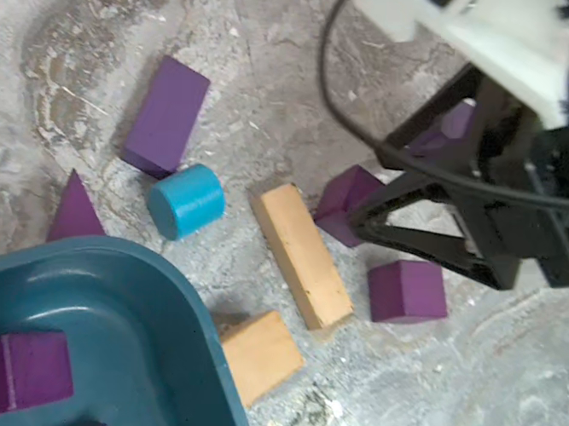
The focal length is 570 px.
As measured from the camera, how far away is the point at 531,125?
24.1cm

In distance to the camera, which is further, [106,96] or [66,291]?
[106,96]

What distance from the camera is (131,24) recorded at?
12.49 inches

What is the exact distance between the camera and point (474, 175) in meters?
0.245

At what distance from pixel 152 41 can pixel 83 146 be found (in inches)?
2.97

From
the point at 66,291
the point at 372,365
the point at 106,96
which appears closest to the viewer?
the point at 66,291

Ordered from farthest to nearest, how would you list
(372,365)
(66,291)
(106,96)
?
1. (372,365)
2. (106,96)
3. (66,291)

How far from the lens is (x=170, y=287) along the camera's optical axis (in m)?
0.226

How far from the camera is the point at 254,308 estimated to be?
0.309 m

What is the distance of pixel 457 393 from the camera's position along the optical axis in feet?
1.177

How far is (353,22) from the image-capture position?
399 mm

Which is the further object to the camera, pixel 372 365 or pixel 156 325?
pixel 372 365

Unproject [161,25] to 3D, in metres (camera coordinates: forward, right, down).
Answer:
(0.327, -0.074, -0.102)

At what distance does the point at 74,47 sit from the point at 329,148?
0.161 meters

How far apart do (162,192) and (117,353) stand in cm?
7.6

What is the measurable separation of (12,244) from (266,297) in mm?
135

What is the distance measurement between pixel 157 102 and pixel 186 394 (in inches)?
5.51

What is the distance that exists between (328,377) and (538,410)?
0.147 m

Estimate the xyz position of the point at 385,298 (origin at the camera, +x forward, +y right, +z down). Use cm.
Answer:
(33.4, 5.2, 4.5)

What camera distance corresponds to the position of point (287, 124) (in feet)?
1.153

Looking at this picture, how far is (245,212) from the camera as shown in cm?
32.2

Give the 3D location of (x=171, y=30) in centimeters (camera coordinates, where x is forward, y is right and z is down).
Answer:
(32.9, -6.9, -10.0)

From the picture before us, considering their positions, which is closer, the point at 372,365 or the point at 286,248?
the point at 286,248
